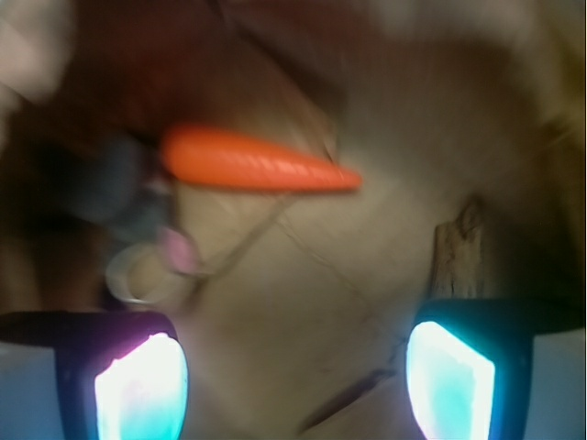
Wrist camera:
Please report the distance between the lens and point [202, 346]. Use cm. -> Maybe 17.9 cm.
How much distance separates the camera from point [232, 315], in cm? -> It's about 17.5 cm away.
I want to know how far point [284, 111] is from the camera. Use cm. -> It's 16.5 cm away.
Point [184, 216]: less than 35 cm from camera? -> yes
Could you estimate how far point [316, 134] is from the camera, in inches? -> 6.4 in.
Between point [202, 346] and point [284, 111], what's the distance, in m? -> Estimated: 0.144 m.
